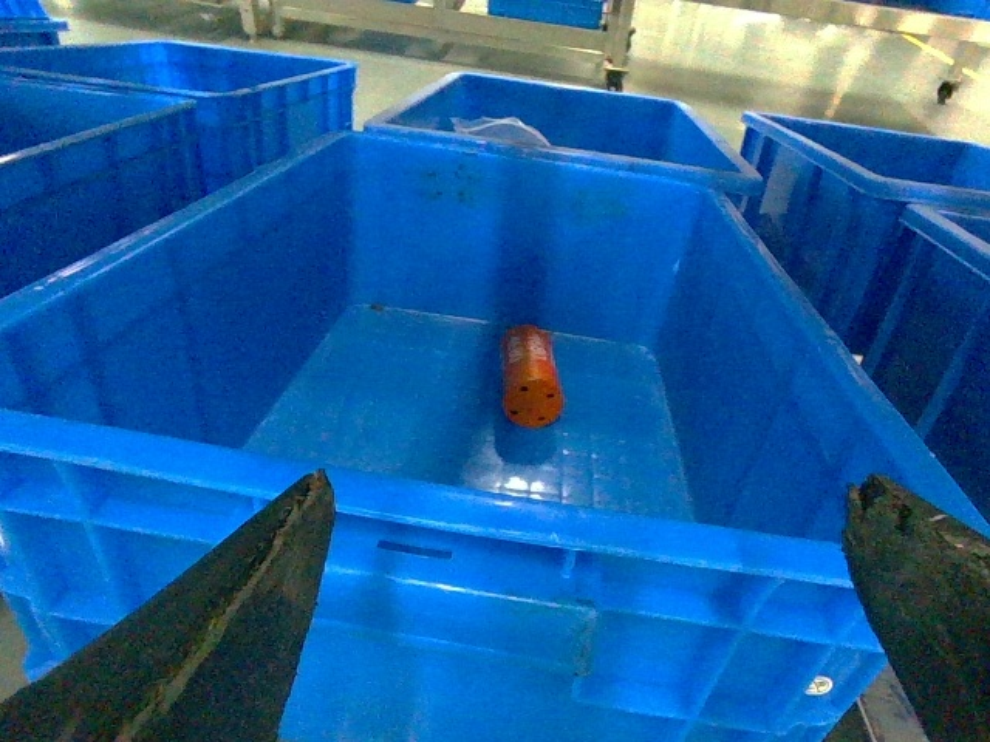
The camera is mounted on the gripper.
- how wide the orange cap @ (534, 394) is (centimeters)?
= 4.0
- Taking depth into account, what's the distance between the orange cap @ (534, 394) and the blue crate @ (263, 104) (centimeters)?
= 48.7
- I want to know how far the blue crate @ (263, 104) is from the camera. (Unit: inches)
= 26.8
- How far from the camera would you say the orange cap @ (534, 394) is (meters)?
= 0.455
